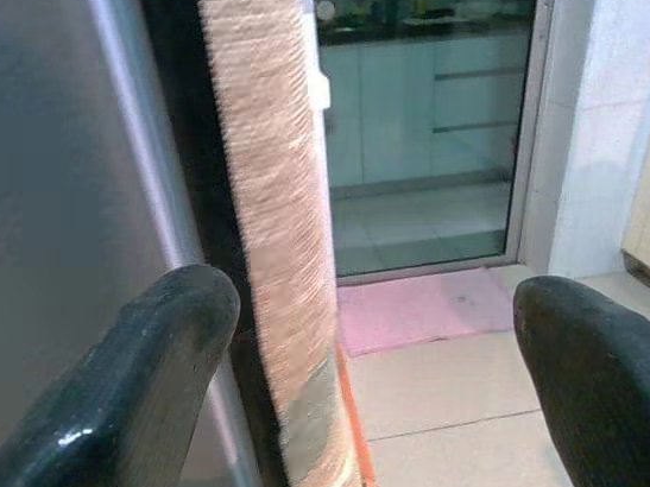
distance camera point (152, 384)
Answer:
64 mm
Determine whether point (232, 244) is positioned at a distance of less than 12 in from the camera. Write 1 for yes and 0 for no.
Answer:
1
